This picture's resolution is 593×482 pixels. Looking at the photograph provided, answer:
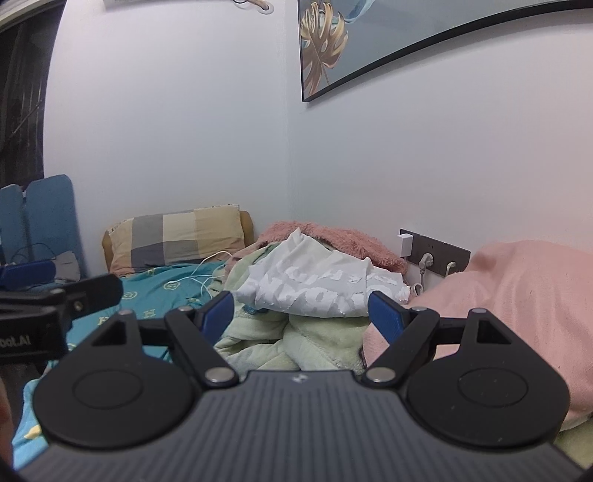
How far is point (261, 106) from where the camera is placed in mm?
1494

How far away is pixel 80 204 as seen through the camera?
1.20m

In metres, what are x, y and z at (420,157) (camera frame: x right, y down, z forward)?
(0.315, -0.195, 0.669)

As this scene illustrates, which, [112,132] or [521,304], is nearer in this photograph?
[521,304]

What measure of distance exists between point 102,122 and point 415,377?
171.3 cm

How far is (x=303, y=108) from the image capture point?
1.32m

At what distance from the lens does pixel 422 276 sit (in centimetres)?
66.9

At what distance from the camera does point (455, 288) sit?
0.33 metres

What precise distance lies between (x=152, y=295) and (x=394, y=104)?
3.396ft

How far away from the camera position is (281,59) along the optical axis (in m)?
1.47

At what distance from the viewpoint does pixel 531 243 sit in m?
0.27

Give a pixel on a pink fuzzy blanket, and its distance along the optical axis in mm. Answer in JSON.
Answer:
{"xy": [333, 237], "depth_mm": 661}

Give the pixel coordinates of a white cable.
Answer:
[192,276]

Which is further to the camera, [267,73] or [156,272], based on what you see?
[267,73]

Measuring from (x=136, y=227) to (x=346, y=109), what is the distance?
109.9 cm

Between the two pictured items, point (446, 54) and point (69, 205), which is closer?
point (446, 54)

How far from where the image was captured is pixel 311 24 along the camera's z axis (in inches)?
41.52

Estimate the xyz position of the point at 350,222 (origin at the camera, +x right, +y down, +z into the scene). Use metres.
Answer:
(0.187, -0.033, 1.045)

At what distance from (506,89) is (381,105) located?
1.436ft
